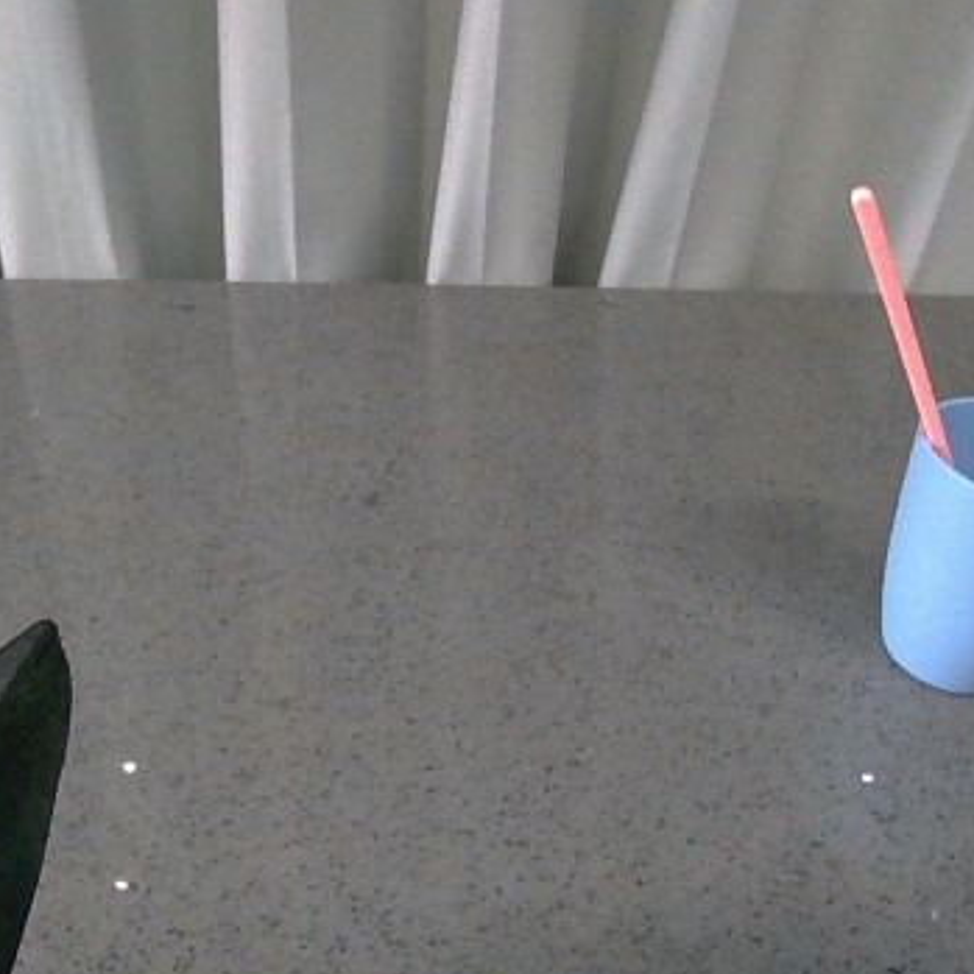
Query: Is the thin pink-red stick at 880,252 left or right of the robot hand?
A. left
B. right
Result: B
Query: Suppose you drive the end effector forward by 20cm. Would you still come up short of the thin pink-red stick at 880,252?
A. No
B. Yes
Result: B
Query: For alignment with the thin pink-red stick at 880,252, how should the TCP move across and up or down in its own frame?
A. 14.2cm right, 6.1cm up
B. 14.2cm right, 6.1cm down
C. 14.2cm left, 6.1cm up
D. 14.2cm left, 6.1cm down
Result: B
